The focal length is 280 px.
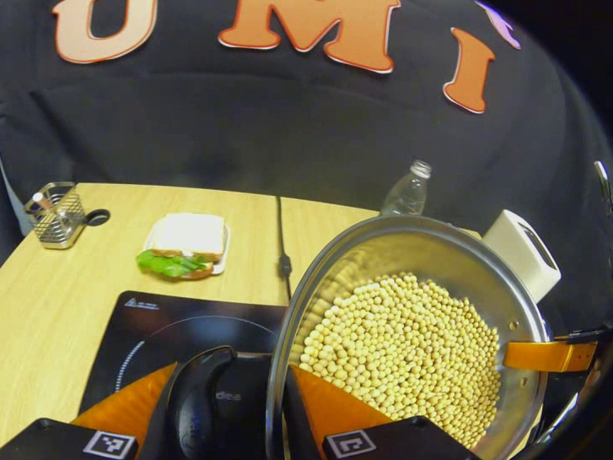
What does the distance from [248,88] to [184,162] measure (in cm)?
25.5

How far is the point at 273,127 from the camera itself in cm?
53.3

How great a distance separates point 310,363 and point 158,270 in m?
0.280

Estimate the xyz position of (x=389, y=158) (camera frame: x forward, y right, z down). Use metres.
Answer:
(0.564, 0.193, -0.178)

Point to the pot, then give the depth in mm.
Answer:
[354,257], 201 mm

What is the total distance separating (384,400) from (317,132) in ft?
1.736

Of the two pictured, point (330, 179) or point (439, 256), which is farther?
point (330, 179)

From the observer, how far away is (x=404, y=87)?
1.453 ft

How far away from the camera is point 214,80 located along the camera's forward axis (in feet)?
1.478

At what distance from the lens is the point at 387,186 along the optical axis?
613 mm

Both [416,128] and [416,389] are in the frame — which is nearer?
[416,389]

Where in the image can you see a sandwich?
(185, 245)

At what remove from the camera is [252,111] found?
0.507 metres

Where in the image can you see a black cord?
[281,240]

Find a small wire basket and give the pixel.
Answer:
(56, 215)

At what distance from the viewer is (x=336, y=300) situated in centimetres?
20.6

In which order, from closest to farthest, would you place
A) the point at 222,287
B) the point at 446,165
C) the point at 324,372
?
1. the point at 324,372
2. the point at 222,287
3. the point at 446,165

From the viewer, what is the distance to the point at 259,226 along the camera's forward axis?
0.542m

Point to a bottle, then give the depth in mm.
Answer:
(407, 192), 408 mm

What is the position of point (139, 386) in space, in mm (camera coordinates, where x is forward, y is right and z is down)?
(86, -71, 82)

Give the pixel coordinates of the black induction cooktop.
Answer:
(160, 329)

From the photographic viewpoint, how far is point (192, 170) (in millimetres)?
591

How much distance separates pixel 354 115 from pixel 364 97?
0.050 metres
